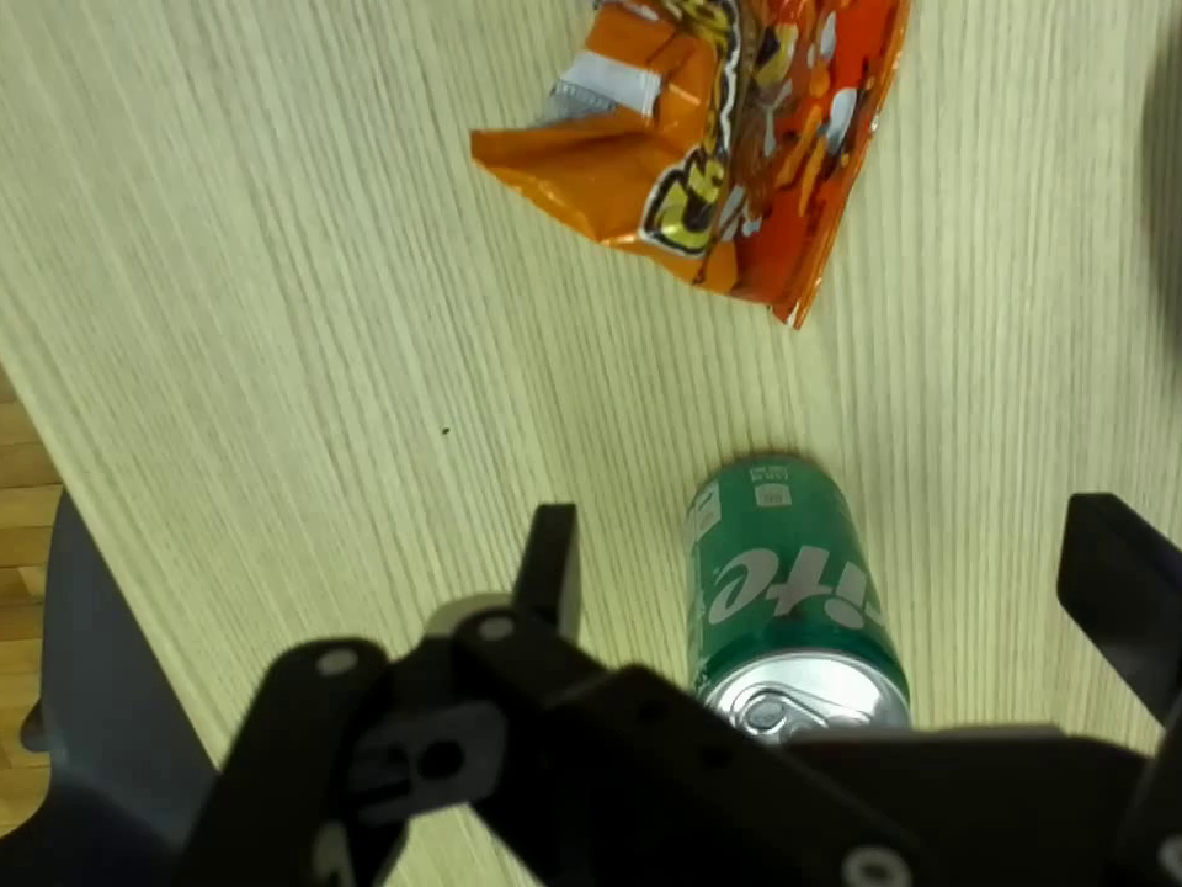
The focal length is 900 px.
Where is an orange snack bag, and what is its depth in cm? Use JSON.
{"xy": [690, 158], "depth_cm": 21.0}
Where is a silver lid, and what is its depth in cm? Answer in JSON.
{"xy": [799, 691], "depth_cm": 22.2}
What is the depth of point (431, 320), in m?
0.286
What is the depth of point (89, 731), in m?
0.731
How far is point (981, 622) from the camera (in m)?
0.339
